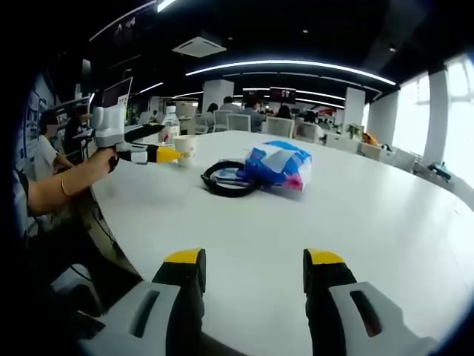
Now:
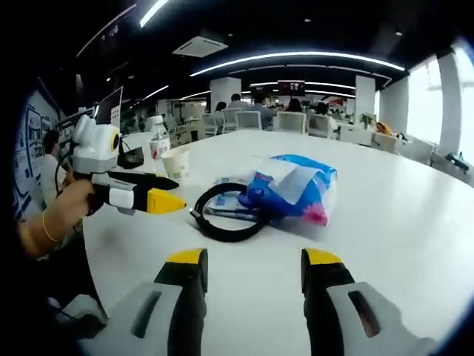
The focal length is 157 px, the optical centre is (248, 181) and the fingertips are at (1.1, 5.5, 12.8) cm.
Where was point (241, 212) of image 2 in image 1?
[238, 180]
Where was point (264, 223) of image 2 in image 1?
[256, 188]
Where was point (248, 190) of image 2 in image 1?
[246, 164]
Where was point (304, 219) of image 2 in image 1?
[286, 184]
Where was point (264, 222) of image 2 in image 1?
[256, 187]
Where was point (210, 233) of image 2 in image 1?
[216, 190]
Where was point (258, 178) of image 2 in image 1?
[253, 156]
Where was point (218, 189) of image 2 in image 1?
[221, 165]
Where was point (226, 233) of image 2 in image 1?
[228, 191]
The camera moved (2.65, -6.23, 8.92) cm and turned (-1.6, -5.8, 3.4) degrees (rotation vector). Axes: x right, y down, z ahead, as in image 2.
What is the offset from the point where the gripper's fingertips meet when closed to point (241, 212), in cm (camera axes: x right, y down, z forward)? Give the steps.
Match in image 1: (238, 180)
Lens distortion: small
Corrected for the turn = (238, 180) rotated by (1.6, 5.8, -3.4) degrees = (254, 176)
Parallax in y = 176 − 212 = -36 px
Pixels from centre = 176 − 181 = -5 px
Depth = (focal length × move down − pixels from centre × move ahead) ÷ parallax = (157 × (-6.23) − (-5) × 8.92) ÷ (-36) = (-978.11 − (-44.6)) ÷ (-36) = -933.51 ÷ (-36) = 25.9 cm
Right of the camera ≈ -1.3 cm
Down from the camera ≈ 5.2 cm
From the fingertips = (right, down, depth) − fingertips = (-1.3, 5.2, 25.9) − (1.1, 5.5, 12.8) = (-2.4, -0.3, 13.1) cm
Between the fingers? no
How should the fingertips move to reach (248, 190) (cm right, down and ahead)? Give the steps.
Match in image 1: (246, 164)
Lens distortion: small
Corrected for the turn = (246, 164) rotated by (1.6, 5.8, -3.4) degrees = (261, 159)
Parallax in y = 159 − 190 = -31 px
Pixels from centre = 159 − 181 = -22 px
Depth = (focal length × move down − pixels from centre × move ahead) ÷ parallax = (157 × (-6.23) − (-22) × 8.92) ÷ (-31) = (-978.11 − (-196.24)) ÷ (-31) = -781.87 ÷ (-31) = 25.2 cm
Right of the camera = (x − centre x) × depth ÷ focal length = (248 − 248) × 25.2 ÷ 157 = 0.0 cm
Down from the camera = (y − centre y) × depth ÷ focal length = (190 − 181) × 25.2 ÷ 157 = 1.4 cm
From the fingertips = (right, down, depth) − fingertips = (0.0, 1.4, 25.2) − (1.1, 5.5, 12.8) = (-1.1, -4.1, 12.4) cm
Between the fingers? no
